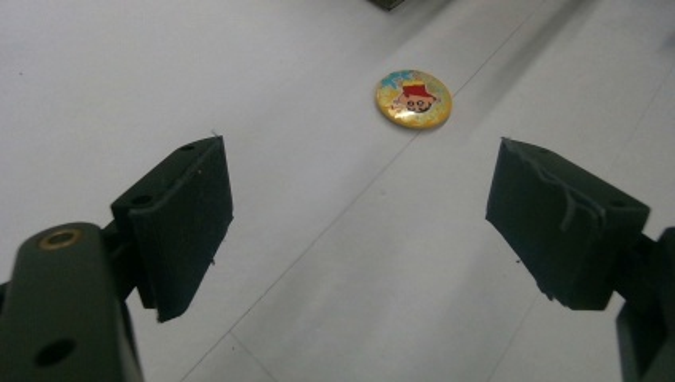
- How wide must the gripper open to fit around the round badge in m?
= 0.044
